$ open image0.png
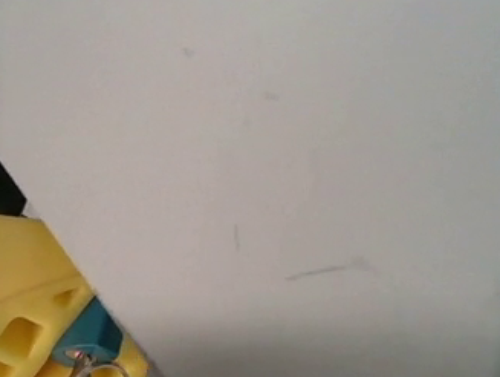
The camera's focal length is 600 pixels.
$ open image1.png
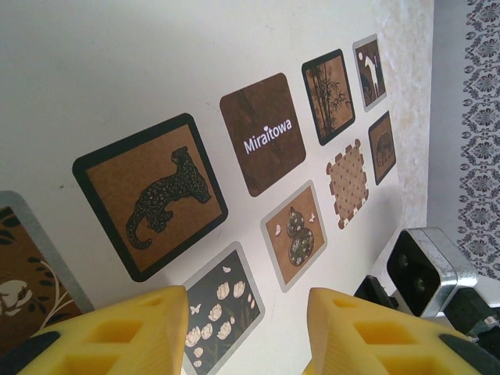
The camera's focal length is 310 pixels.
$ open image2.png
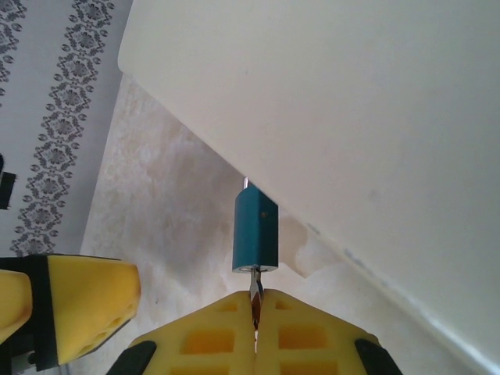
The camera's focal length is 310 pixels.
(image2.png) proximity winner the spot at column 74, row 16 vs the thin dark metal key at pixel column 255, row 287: The thin dark metal key at pixel column 255, row 287
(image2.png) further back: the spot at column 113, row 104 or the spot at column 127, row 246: The spot at column 113, row 104
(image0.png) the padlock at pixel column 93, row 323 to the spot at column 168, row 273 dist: 7 centimetres
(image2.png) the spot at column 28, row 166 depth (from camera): 57 centimetres
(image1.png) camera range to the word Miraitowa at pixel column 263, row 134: 12 centimetres
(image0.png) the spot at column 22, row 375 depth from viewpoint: 14 centimetres
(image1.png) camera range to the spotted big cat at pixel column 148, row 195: 9 centimetres
